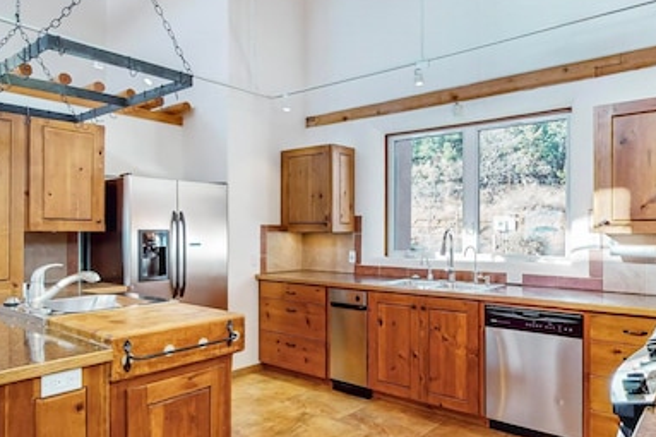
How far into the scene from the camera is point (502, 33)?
13.2 ft

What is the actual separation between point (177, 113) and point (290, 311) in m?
2.29

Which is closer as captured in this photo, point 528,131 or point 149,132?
point 528,131

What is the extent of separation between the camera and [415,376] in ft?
12.1

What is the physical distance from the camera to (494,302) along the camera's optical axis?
332 cm

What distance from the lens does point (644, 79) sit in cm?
334

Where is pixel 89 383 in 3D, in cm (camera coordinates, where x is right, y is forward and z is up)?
(-84, 176, -58)

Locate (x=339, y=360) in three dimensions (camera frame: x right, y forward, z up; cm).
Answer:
(10, 417, -120)

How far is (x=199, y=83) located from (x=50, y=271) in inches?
87.0

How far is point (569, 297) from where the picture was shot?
3.18 m

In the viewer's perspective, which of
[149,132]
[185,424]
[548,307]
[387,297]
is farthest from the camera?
[149,132]

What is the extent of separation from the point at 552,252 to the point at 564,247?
0.10 m

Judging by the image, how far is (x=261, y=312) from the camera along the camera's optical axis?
482 centimetres

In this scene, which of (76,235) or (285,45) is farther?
(285,45)

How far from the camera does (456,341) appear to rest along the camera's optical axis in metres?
3.47

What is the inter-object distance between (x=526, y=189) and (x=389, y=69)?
155 cm

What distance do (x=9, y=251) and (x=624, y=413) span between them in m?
3.59

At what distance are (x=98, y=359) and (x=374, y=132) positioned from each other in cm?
351

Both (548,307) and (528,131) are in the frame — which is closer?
(548,307)

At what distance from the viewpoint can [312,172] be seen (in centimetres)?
478

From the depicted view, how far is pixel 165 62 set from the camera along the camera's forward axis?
5305 millimetres

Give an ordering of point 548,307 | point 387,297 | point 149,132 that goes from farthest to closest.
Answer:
point 149,132
point 387,297
point 548,307

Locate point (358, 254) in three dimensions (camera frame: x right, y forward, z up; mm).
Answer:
(304, 4834, -353)
